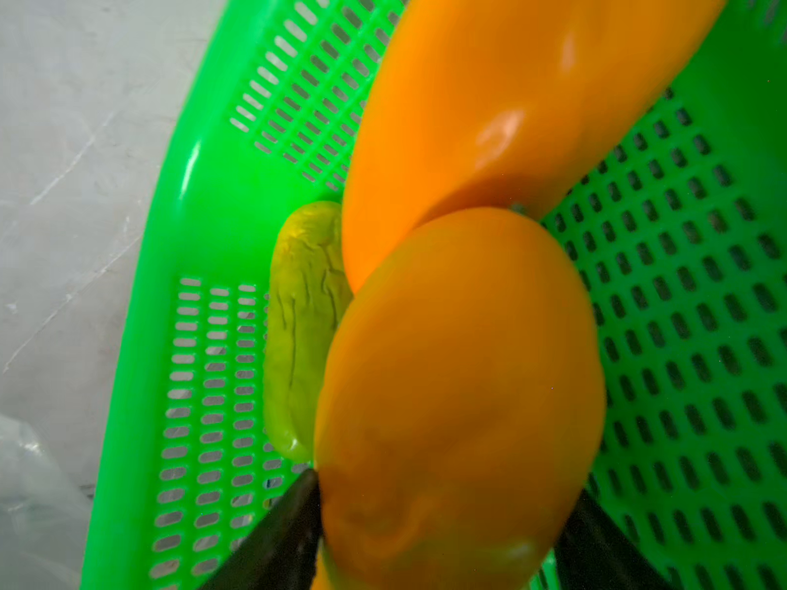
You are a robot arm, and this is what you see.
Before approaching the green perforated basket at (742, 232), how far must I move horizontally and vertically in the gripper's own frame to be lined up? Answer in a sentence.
In the end effector's frame, pointing the fingers straight at the green perforated basket at (742, 232) calls for a shift of 85 mm right and 61 mm up.

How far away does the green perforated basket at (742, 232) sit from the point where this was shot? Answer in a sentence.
The green perforated basket at (742, 232) appears at a camera distance of 94 mm.

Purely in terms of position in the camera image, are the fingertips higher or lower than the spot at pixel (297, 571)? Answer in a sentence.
The fingertips are higher in the camera image.

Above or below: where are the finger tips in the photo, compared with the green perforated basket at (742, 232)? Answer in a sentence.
The finger tips appear below the green perforated basket at (742, 232) in the photo.

